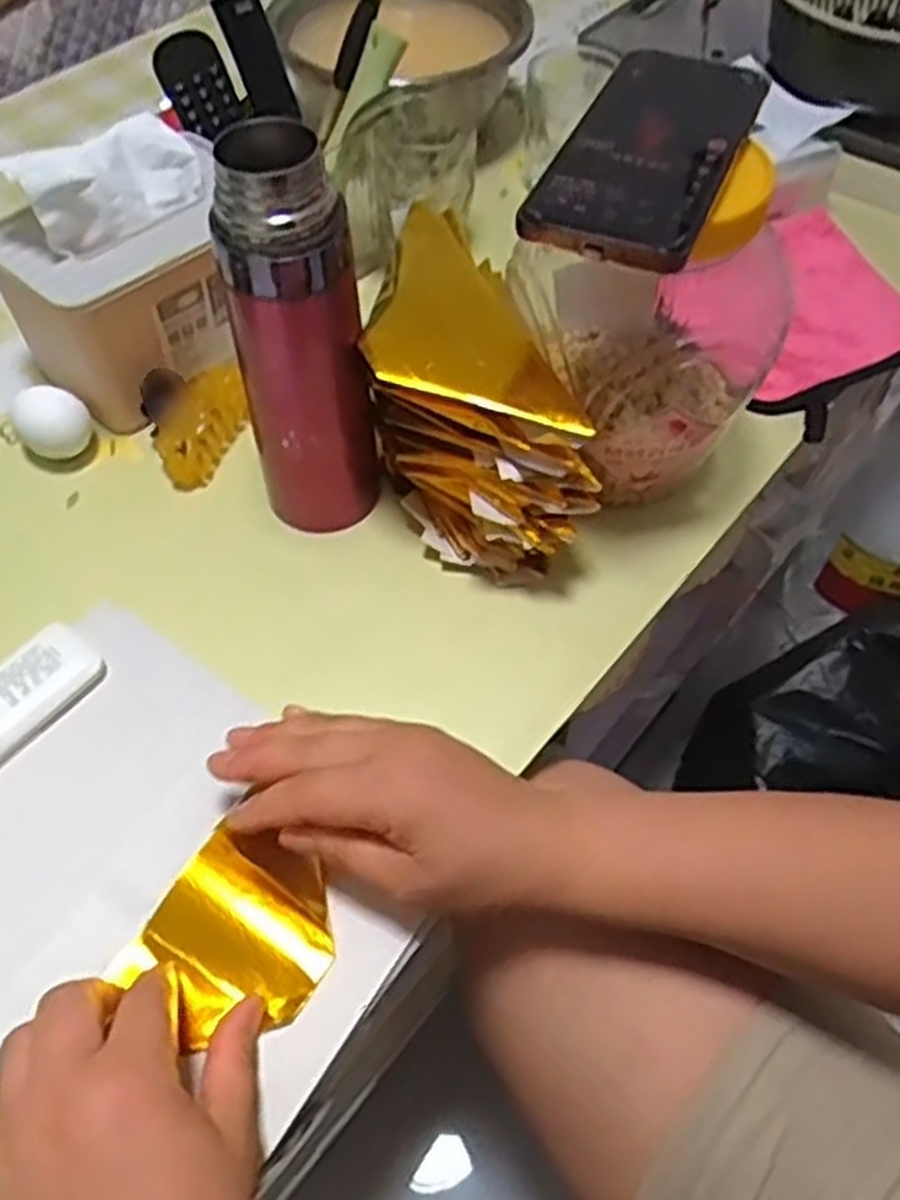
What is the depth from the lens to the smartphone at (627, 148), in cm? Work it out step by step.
Edges: (703, 59), (604, 261)
Actual span across the view ~ 10.3 cm
Span in pixels = sqrt((703 - 604)**2 + (261 - 59)**2) = 225 px
Focal length ~ 910 px
Depth = focal length * actual span / span in pixels = 910 * 10.3 / 225 = 41.7 cm
